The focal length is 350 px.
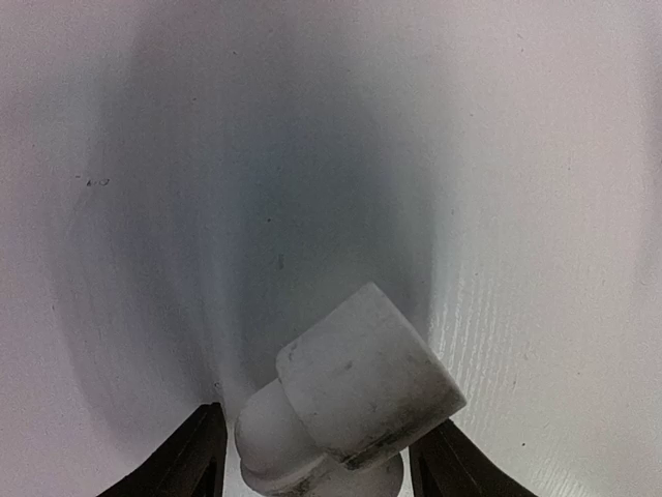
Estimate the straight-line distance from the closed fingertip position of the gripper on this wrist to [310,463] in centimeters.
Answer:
2.7

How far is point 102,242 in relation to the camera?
85 mm

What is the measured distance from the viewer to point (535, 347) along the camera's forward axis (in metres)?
0.106

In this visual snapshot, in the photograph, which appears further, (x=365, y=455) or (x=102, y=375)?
(x=102, y=375)

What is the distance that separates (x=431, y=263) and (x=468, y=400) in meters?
0.053

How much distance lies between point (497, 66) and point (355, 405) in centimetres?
10.1

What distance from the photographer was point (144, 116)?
81 millimetres

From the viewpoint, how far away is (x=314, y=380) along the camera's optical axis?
2.74 inches

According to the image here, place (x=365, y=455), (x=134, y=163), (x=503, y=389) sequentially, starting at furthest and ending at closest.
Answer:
(x=503, y=389) → (x=134, y=163) → (x=365, y=455)

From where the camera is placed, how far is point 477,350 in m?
0.103

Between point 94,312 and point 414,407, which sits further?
point 94,312

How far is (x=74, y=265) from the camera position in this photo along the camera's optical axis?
0.277 feet

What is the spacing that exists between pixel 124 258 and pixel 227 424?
58 millimetres

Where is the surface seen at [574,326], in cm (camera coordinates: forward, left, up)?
(10.8, -9.6, -3.2)

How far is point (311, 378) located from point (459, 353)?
56 mm

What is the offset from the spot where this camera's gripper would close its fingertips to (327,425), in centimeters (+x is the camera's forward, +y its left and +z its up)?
(-3.0, -0.1, 1.6)

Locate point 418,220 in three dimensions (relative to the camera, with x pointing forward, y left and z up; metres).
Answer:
(0.094, -0.026, 0.006)

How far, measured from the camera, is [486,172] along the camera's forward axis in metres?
0.094

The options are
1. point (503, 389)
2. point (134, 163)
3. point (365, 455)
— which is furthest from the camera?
point (503, 389)

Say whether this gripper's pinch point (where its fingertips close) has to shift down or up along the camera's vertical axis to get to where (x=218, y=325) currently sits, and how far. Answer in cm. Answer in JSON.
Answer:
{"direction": "up", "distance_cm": 2.9}

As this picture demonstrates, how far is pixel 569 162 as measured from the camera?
0.318 ft

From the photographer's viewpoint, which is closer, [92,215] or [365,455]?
[365,455]

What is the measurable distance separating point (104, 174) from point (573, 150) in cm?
14.6

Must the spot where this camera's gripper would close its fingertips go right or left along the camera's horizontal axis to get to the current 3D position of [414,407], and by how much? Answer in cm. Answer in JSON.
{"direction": "right", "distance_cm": 1.8}

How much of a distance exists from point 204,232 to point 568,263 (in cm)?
11.8

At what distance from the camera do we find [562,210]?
0.099 meters

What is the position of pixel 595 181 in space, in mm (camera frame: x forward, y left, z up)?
(100, -98, 22)
